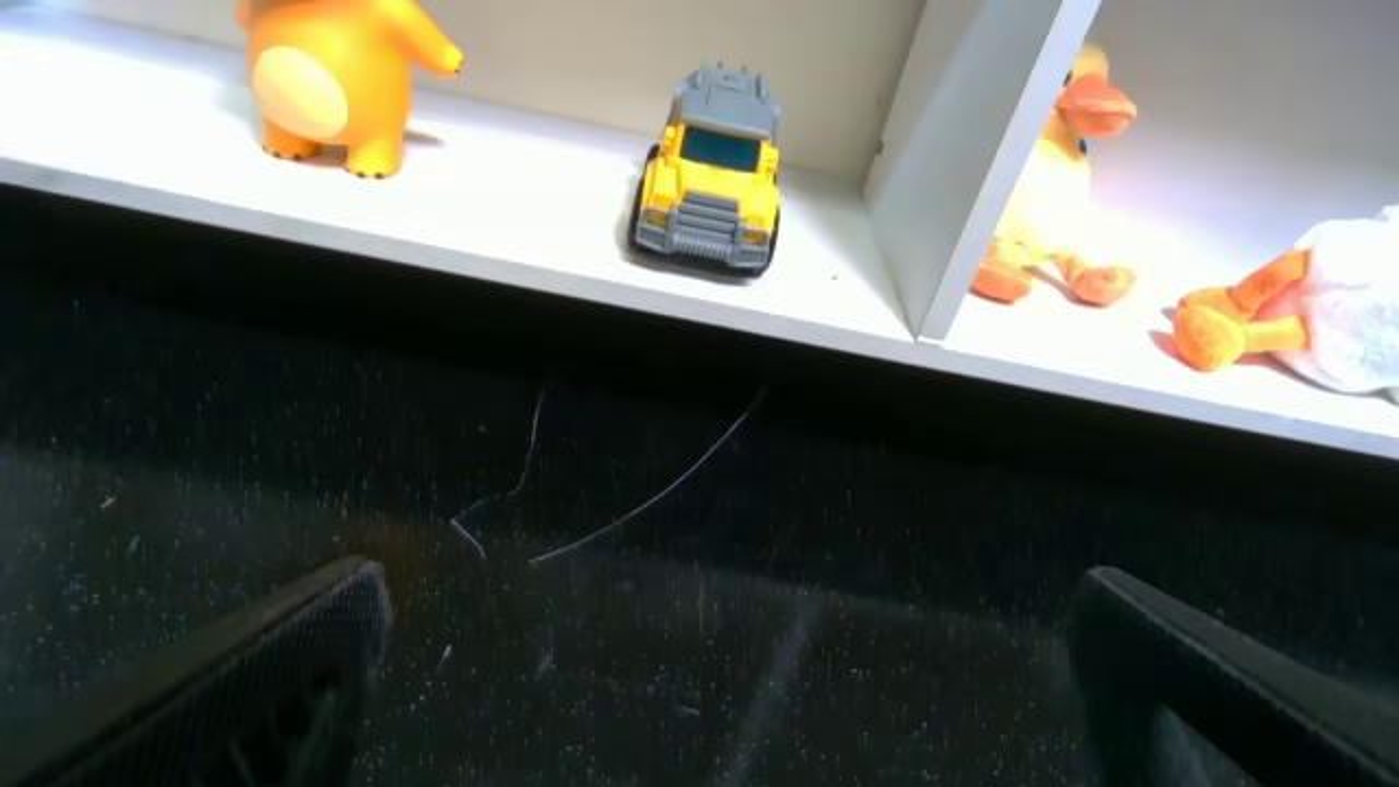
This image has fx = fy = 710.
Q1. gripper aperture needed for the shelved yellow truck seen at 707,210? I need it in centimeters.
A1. approx. 5.5 centimetres

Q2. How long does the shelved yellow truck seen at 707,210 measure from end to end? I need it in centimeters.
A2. approx. 8.3 centimetres

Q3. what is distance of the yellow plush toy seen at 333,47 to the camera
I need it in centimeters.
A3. approx. 28.5 centimetres

